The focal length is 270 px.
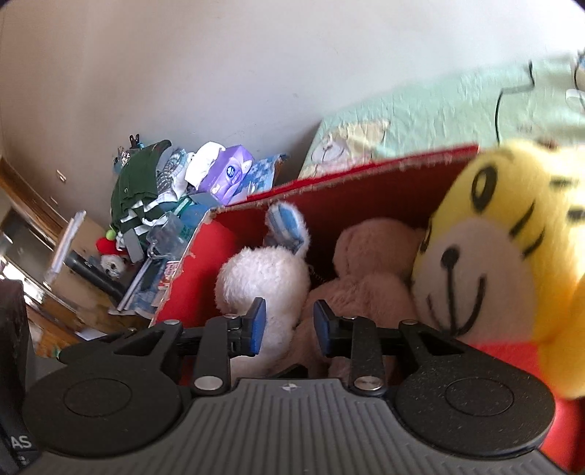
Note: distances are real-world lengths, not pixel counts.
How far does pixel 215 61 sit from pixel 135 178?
0.343 meters

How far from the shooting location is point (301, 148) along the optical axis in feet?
2.125

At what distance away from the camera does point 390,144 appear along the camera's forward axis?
1.288 ft

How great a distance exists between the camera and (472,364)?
0.180 ft

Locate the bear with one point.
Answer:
(369, 270)

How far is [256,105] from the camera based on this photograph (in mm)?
581

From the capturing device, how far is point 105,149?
81.9 centimetres

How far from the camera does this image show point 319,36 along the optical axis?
420 mm

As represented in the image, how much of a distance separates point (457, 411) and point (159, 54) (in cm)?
77.5

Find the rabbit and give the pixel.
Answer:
[263, 277]

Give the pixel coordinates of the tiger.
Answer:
(490, 255)

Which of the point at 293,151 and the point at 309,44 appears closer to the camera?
the point at 309,44

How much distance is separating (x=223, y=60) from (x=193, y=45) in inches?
3.48

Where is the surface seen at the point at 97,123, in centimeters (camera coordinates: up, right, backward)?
(42.9, -72.2, -72.4)

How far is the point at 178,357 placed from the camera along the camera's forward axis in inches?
3.03

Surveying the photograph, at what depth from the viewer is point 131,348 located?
0.068m

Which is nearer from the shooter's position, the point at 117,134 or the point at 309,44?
the point at 309,44

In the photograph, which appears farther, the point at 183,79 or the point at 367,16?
the point at 183,79

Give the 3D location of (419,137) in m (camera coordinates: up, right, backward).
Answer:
(0.159, 0.188, -0.365)

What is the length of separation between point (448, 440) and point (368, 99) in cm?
59.1
